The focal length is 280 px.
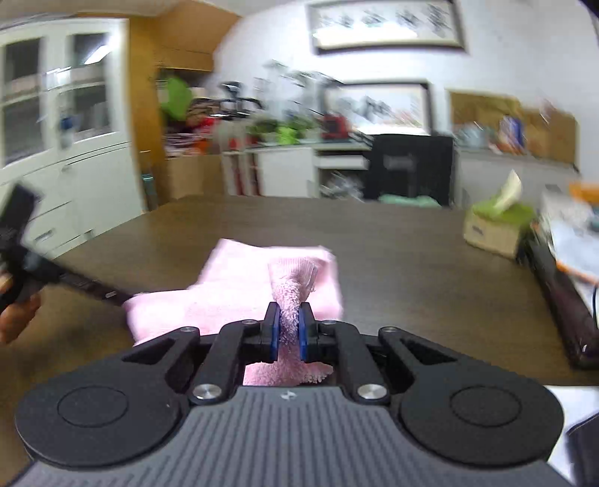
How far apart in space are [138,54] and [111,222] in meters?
1.349

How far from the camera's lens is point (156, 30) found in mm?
1536

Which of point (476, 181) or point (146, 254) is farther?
point (476, 181)

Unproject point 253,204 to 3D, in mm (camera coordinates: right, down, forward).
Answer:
(-96, -107, 710)

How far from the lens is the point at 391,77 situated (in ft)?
5.690

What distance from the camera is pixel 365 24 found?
5.282 ft

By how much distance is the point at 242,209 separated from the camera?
68.2cm

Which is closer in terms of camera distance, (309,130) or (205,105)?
(309,130)

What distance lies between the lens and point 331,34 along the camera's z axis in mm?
1757

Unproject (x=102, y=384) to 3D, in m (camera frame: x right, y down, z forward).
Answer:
(-0.046, 0.033, 0.050)

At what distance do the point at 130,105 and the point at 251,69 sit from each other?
115.0 centimetres

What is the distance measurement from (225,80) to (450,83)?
2001 millimetres

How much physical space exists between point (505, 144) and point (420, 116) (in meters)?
0.683

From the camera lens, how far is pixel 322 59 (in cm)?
189.3

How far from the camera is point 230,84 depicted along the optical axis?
1516mm

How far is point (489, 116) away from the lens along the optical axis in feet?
4.858
